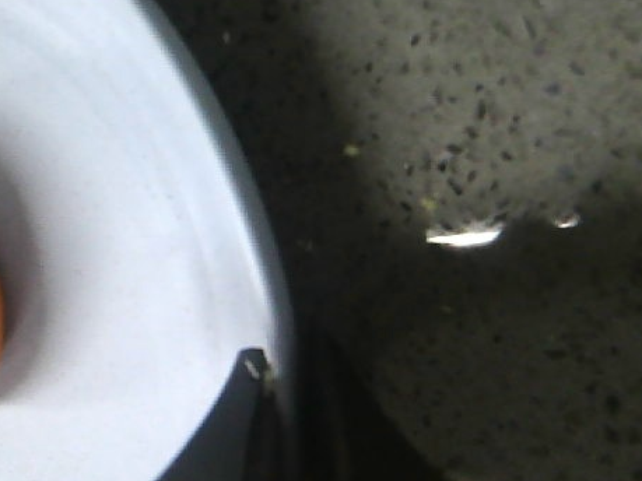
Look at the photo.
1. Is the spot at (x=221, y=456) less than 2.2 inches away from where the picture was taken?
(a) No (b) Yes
a
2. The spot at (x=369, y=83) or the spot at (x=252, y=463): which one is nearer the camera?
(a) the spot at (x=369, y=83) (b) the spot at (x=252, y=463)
b
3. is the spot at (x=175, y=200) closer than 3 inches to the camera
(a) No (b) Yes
a
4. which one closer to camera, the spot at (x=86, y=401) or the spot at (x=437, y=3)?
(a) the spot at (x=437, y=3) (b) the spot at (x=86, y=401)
a
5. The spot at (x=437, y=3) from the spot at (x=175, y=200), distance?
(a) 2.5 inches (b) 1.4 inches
a
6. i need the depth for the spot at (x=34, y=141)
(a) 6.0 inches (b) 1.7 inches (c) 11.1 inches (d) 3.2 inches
a
